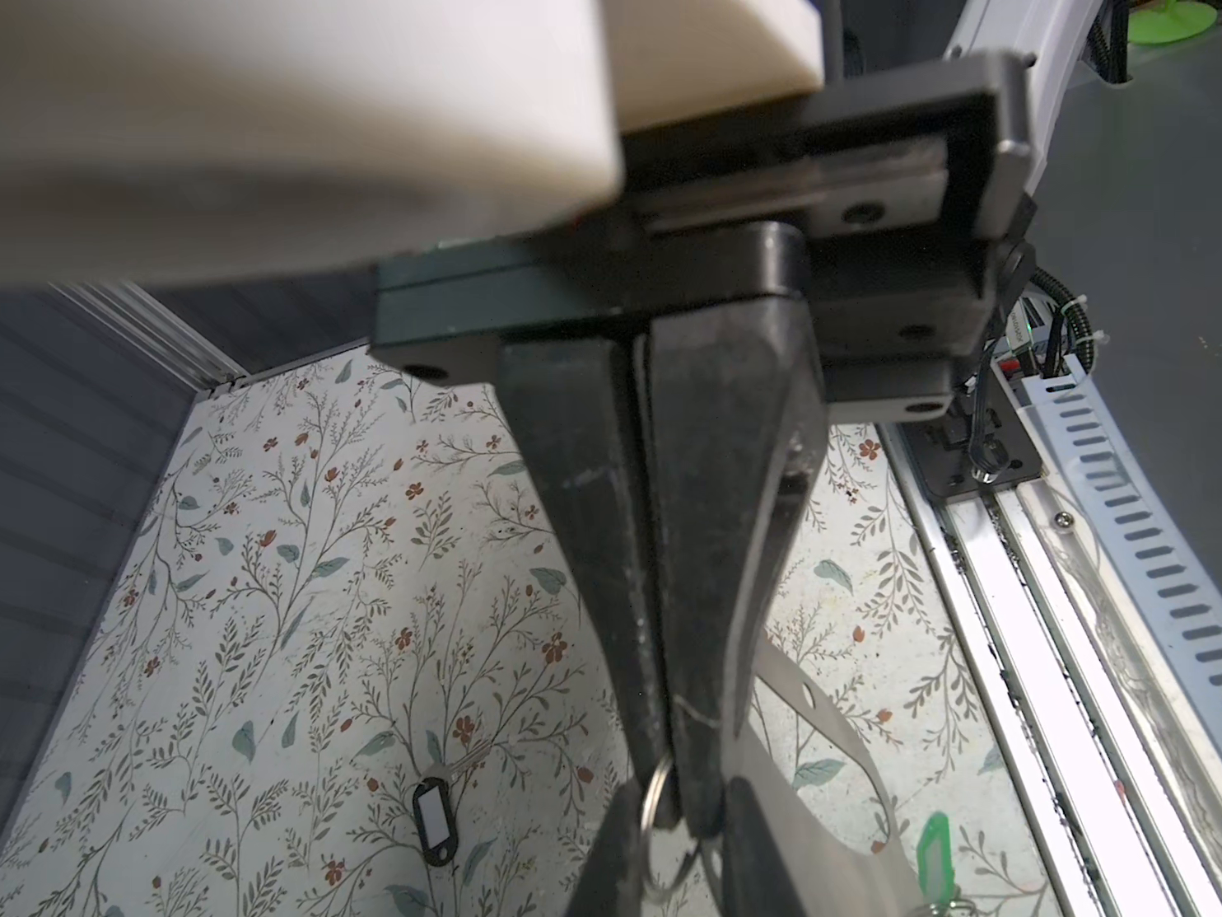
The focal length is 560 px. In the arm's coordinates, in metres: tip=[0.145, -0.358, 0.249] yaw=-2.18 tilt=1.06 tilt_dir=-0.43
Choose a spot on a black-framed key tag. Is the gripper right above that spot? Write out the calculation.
Black-framed key tag: pixel (435, 808)
Where the gripper would land: (675, 816)
Gap right in the picture ≈ -0.228 m
Gap up in the picture ≈ 0.026 m
Picture right, in the arm's axes = (cos(yaw), sin(yaw)) = (cos(-2.18), sin(-2.18)) = (-0.572, -0.820)
Picture up, in the arm's axes = (-sin(yaw), cos(yaw)) = (0.820, -0.572)
Move = gap right × picture right + gap up × picture up = -0.228 × (-0.572, -0.820) + 0.026 × (0.820, -0.572) = (0.152, 0.172) m
Goal = tip + move = (0.145, -0.358) + (0.152, 0.172) = (0.297, -0.186) m
Distance to move = √(0.152² + 0.172²) = 0.230 m
Lined up (within 0.02 m)? 0.230 ≥ 0.02, so no
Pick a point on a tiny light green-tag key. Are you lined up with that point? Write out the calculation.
Tiny light green-tag key: pixel (935, 849)
Where the gripper would land: (675, 816)
Gap right in the picture ≈ 0.060 m
Gap up in the picture ≈ 0.000 m
Picture right, in the arm's axes = (cos(yaw), sin(yaw)) = (cos(-2.18), sin(-2.18)) = (-0.572, -0.820)
Picture up, in the arm's axes = (-sin(yaw), cos(yaw)) = (0.820, -0.572)
Move = gap right × picture right + gap up × picture up = 0.060 × (-0.572, -0.820) + 0.000 × (0.820, -0.572) = (-0.034, -0.049) m
Goal = tip + move = (0.145, -0.358) + (-0.034, -0.049) = (0.111, -0.407) m
Distance to move = √((-0.034)² + (-0.049)²) = 0.060 m
Lined up (within 0.02 m)? 0.060 ≥ 0.02, so no
